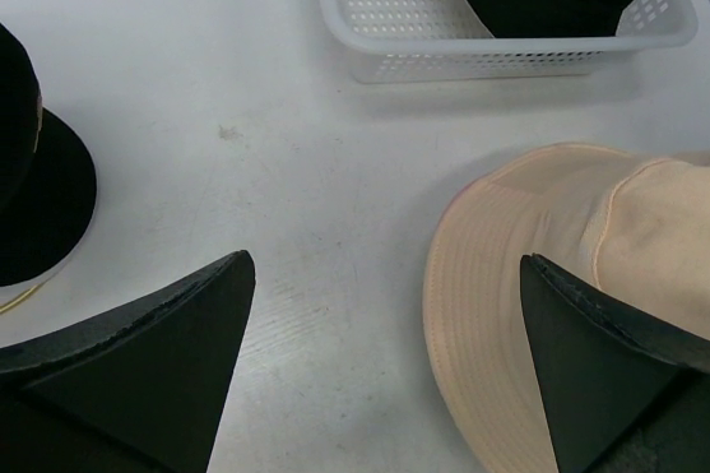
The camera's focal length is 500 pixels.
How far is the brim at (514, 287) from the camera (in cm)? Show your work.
True span ≈ 21.4 cm
Endpoints: (487, 470), (534, 152)
Span in pixels = √((534 − 487)² + (470 − 152)²) = 321 px
Distance = focal length × true span / span in pixels = 500 × 21.4 / 321 = 33.3 cm
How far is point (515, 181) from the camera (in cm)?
34.2
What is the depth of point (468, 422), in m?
0.313
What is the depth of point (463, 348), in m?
0.313
